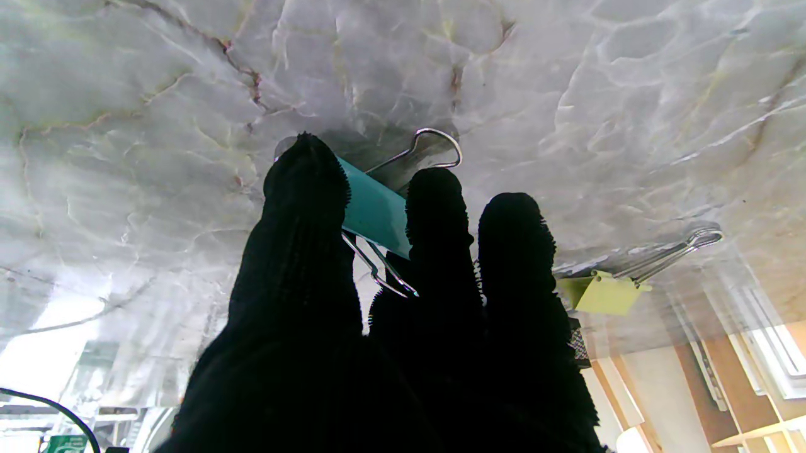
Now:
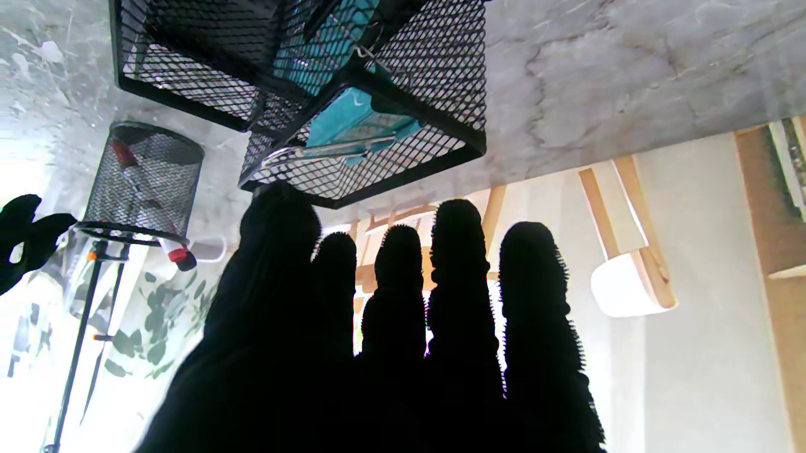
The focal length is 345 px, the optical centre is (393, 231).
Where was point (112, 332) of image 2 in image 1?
out of view
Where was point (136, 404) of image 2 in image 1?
out of view
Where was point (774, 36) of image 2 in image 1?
[666, 331]
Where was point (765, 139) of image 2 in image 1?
[690, 352]
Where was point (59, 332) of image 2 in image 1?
out of view
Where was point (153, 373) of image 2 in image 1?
out of view
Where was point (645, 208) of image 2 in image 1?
[636, 394]
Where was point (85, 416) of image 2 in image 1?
out of view
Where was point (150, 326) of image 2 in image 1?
out of view
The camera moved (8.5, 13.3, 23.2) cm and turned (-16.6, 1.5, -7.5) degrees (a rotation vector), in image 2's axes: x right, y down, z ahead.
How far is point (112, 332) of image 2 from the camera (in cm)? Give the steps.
Match in image 1: out of view, so can't triangulate
Estimated depth ≈ 97.7 cm
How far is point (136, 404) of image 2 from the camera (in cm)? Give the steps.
Match in image 1: out of view, so can't triangulate
Estimated depth ≈ 86.4 cm
